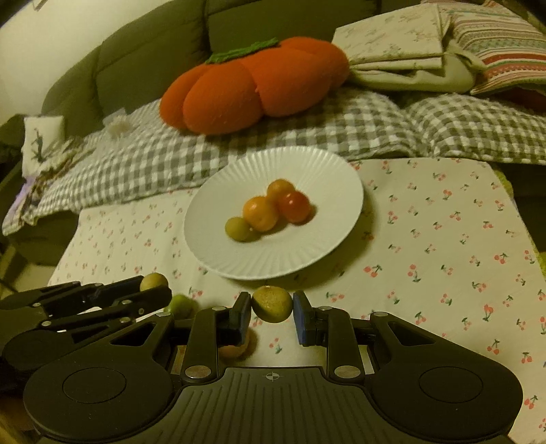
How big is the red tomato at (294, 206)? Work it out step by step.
True size: about 3.5 cm
Opposite edges: (288, 193), (302, 221)
Apparent size = sqrt((302 - 288)^2 + (221 - 193)^2) = 31 px
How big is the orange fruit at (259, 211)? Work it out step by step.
True size: about 4.2 cm
Opposite edges: (247, 200), (274, 226)
Apparent size = sqrt((274 - 247)^2 + (226 - 200)^2) = 37 px
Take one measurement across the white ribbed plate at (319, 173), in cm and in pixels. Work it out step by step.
True size: about 20.5 cm
Opposite edges: (191, 251), (356, 173)
Apparent size = sqrt((356 - 191)^2 + (251 - 173)^2) = 183 px
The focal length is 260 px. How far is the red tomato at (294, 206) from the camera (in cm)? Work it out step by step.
Distance = focal length * true size / apparent size = 260 * 3.5 / 31 = 29.4 cm
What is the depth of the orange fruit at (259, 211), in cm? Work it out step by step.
Distance = focal length * true size / apparent size = 260 * 4.2 / 37 = 29.5 cm
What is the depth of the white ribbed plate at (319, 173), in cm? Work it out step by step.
Distance = focal length * true size / apparent size = 260 * 20.5 / 183 = 29.1 cm
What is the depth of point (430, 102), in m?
0.36
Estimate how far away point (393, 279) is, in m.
0.23
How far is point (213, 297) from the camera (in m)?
0.27
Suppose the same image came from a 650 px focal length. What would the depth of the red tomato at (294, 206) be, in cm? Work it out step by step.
Distance = focal length * true size / apparent size = 650 * 3.5 / 31 = 73.4 cm
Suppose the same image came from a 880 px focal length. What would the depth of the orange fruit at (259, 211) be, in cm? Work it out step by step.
Distance = focal length * true size / apparent size = 880 * 4.2 / 37 = 99.9 cm
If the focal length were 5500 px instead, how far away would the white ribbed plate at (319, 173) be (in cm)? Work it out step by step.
Distance = focal length * true size / apparent size = 5500 * 20.5 / 183 = 616.1 cm
